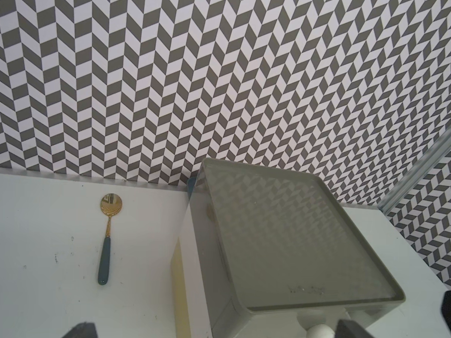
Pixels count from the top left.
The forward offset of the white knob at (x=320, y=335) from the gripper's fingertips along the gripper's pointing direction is 10 cm.
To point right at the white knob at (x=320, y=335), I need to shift 11 cm to the right and 15 cm down.
